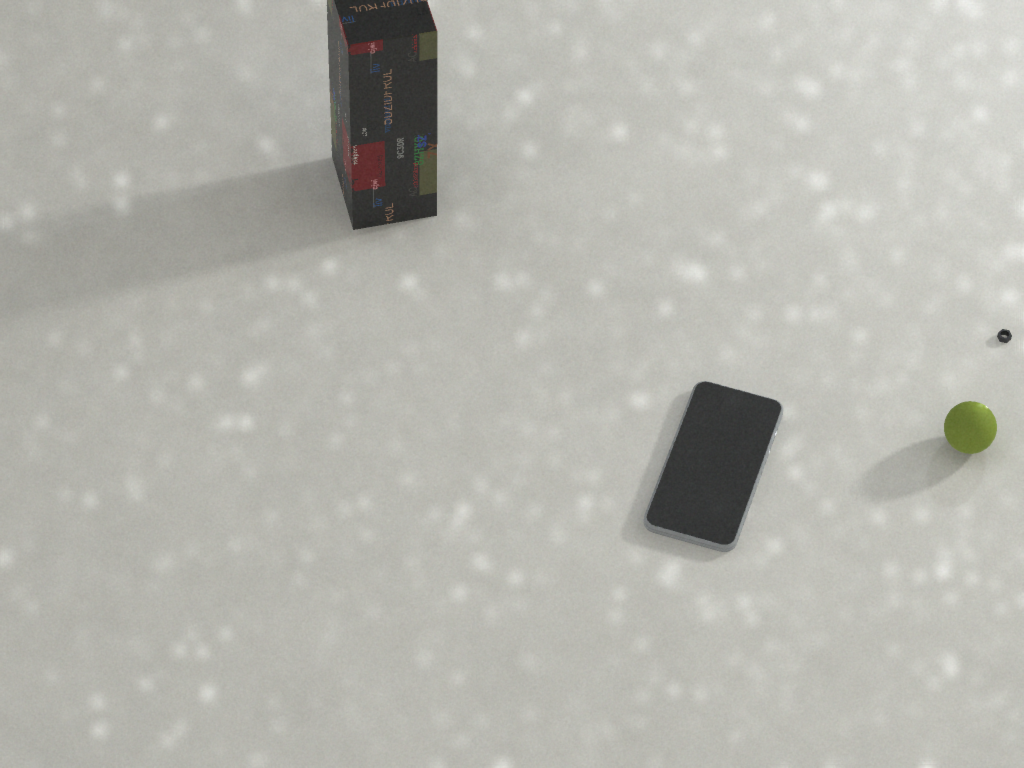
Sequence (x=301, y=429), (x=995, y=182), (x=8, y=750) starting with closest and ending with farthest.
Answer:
(x=8, y=750), (x=301, y=429), (x=995, y=182)

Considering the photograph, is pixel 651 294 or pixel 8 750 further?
pixel 651 294

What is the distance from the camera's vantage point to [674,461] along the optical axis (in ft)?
7.707

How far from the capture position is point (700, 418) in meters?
2.375

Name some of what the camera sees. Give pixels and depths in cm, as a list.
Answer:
- ball [970, 427]: 234.1 cm
- phone [713, 466]: 234.7 cm

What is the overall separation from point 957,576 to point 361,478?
17.63 inches

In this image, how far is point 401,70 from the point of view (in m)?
2.370

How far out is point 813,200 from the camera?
2.529 m

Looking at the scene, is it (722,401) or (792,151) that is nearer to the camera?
(722,401)

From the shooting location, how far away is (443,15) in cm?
265.2

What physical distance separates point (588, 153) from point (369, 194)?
0.199 m

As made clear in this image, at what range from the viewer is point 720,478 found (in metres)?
2.340

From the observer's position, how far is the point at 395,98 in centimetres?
239.2

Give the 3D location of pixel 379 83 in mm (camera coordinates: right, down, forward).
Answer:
(-101, -228, 2375)

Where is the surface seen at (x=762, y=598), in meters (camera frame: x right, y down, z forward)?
(0.183, 0.156, 2.282)

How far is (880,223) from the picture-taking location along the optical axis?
8.251ft

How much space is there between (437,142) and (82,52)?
314 mm

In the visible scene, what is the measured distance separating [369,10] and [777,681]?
59.0cm
